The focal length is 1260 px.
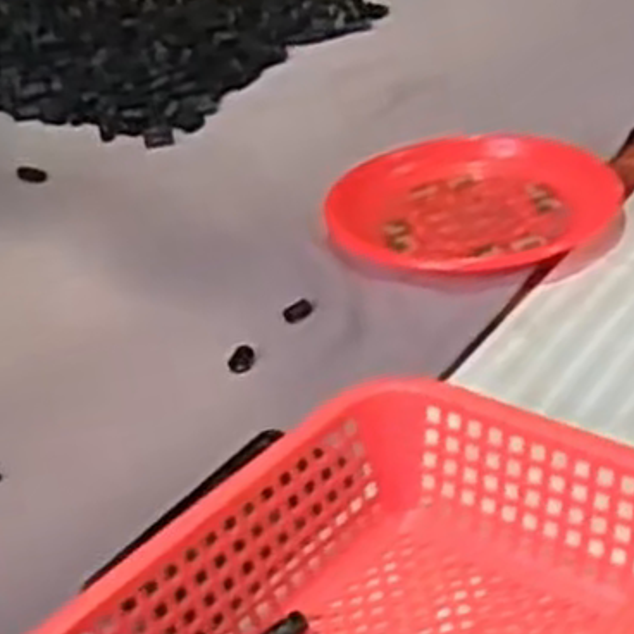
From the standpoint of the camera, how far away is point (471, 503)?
660 millimetres

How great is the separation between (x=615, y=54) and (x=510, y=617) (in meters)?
0.775

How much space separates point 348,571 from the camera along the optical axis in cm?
66.1

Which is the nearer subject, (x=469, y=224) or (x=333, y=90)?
(x=469, y=224)

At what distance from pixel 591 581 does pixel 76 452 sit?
33.1cm

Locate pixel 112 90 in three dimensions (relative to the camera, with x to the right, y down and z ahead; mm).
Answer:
(-186, -208, 1223)

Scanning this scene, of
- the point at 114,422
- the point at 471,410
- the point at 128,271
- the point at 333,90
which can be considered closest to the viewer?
the point at 471,410

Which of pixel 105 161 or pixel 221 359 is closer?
pixel 221 359

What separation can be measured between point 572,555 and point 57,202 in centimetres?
60.5

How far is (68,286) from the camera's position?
3.111 ft

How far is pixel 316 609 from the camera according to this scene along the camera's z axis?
64.2 cm

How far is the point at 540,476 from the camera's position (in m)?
0.627

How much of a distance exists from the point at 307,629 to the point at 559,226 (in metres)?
0.432

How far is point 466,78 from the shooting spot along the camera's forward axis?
1.225 metres

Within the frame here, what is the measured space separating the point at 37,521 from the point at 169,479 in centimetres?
8.0

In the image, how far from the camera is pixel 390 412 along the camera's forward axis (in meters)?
0.669

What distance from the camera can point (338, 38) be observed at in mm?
1337

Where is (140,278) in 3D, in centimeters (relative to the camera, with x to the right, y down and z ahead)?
(-12.7, -2.7, 94.9)

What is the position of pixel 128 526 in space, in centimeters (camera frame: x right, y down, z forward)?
(-10.9, 12.3, 74.8)

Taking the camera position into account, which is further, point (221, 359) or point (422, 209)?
point (422, 209)

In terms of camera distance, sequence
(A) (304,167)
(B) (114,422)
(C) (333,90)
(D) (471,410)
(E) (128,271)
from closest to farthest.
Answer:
(D) (471,410)
(B) (114,422)
(E) (128,271)
(A) (304,167)
(C) (333,90)

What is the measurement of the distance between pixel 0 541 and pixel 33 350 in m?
0.180

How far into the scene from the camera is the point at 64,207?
3.506 feet
